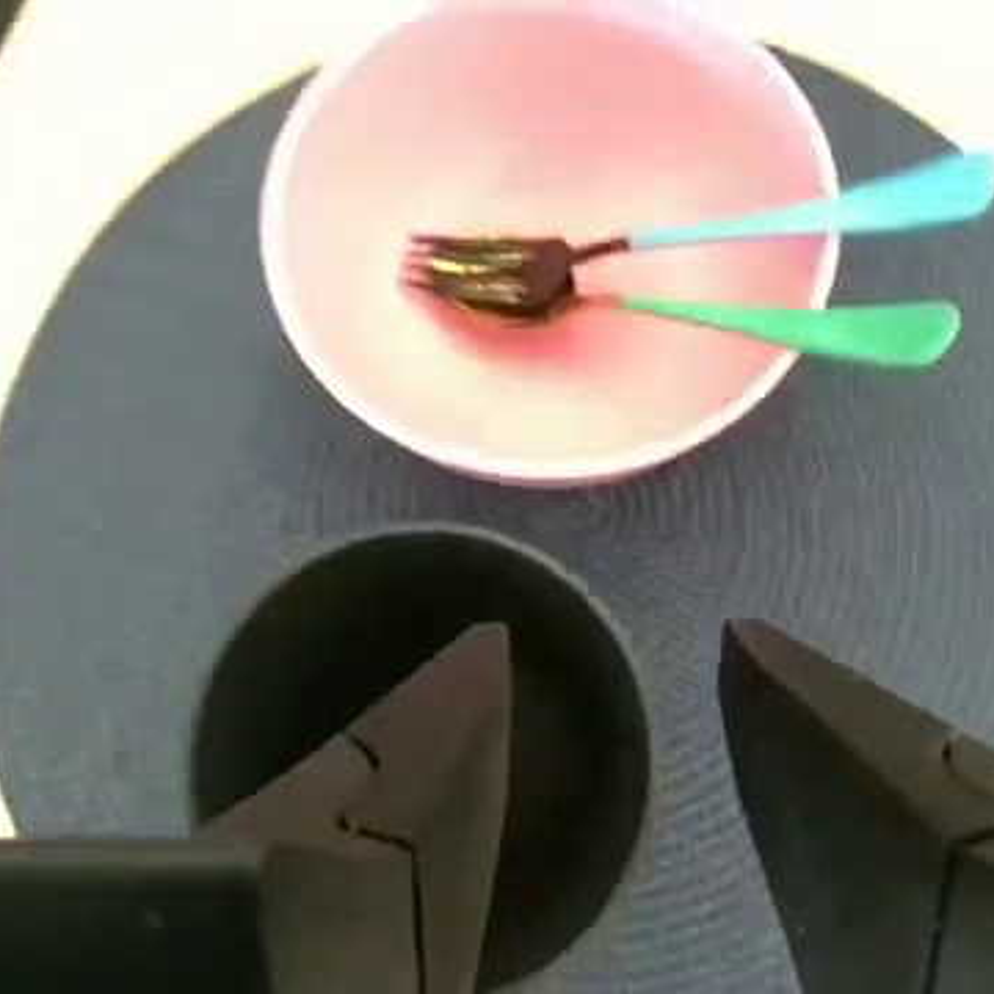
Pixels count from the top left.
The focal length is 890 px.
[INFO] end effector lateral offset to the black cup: 4.2 cm left.
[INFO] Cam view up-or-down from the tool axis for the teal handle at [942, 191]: Up.
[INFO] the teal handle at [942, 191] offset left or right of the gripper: 8.7 cm right.
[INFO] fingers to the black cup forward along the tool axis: 4.8 cm.
